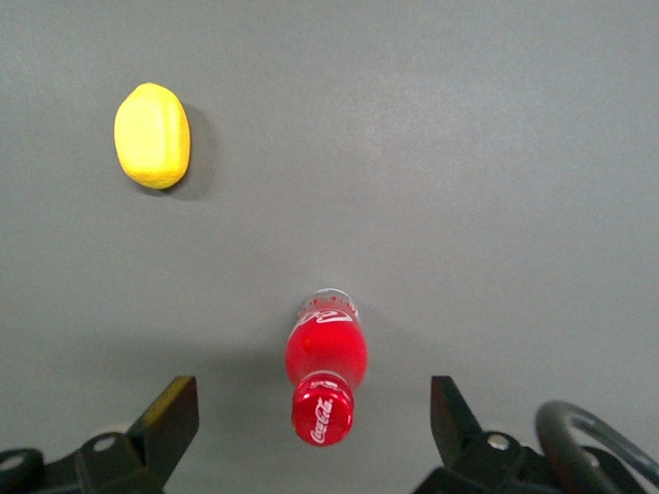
[request] Given 48cm, is the point at 466,303 nearer the camera than that?
[reply] yes
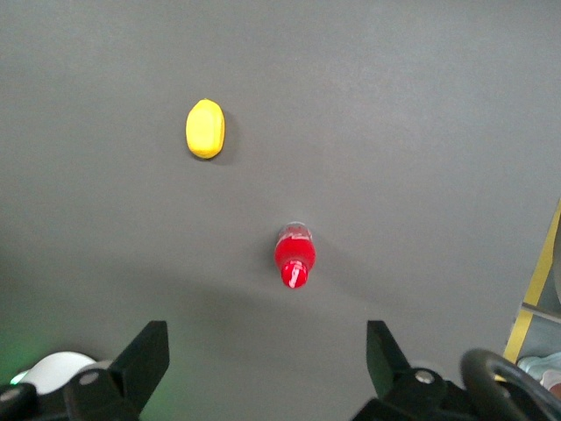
[request] Given 4.9cm, is the point at 379,400 nearer the camera than that?
[reply] no
